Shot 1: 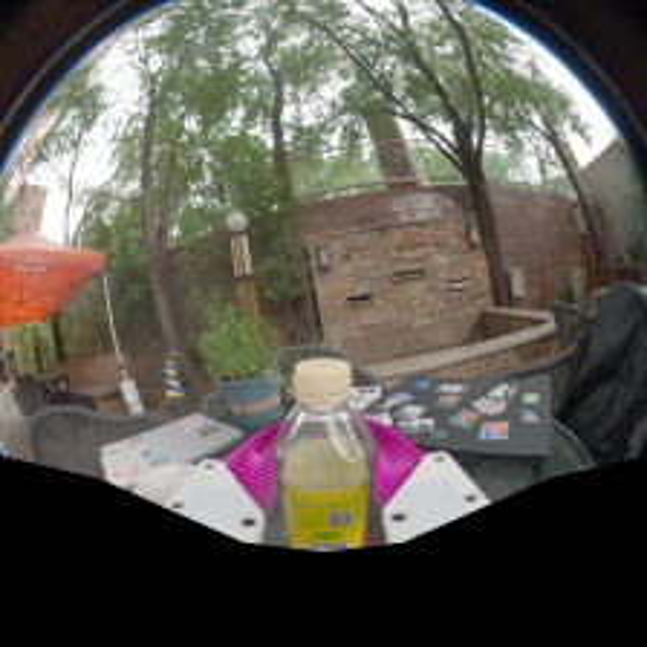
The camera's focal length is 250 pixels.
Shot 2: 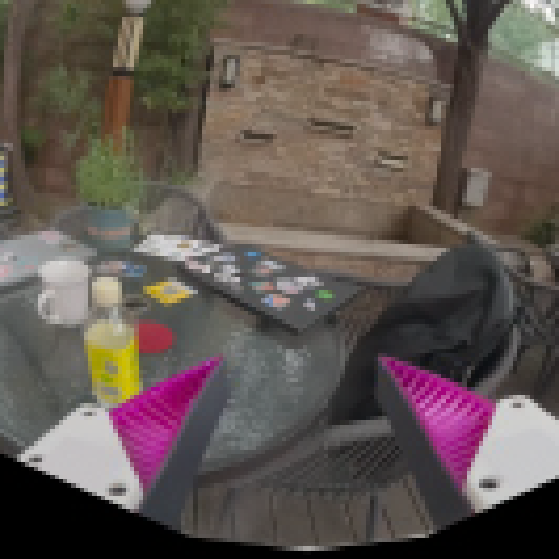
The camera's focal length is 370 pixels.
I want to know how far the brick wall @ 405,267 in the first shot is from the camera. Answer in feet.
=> 9.5 feet
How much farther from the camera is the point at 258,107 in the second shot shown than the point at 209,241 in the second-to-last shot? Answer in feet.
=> 1.7 feet
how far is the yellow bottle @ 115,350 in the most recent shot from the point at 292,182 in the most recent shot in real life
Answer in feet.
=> 10.9 feet
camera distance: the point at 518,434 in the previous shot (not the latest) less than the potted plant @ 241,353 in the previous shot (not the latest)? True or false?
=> True
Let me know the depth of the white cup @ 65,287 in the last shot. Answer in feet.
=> 1.7 feet
